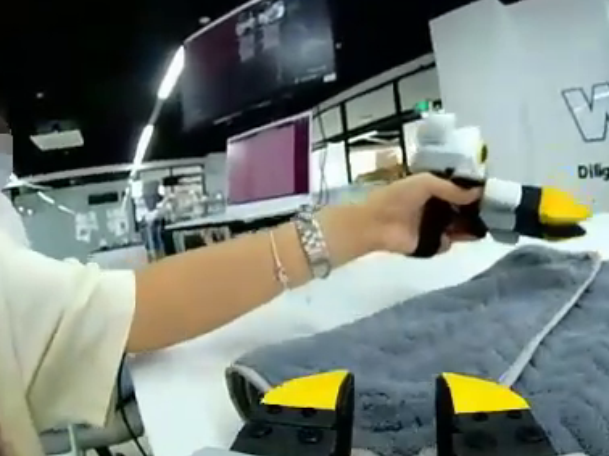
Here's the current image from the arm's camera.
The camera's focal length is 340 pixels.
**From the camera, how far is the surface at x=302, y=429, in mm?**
77 millimetres or so.

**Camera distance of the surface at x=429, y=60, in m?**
Its depth is about 3.585 metres.

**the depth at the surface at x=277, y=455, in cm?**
The surface at x=277, y=455 sits about 6.8 centimetres away.

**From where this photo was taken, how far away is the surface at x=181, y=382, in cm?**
Estimated at 24.9 centimetres.

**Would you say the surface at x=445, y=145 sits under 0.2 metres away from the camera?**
no

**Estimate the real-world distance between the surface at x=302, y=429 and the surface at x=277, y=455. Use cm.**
Around 1.1 centimetres.

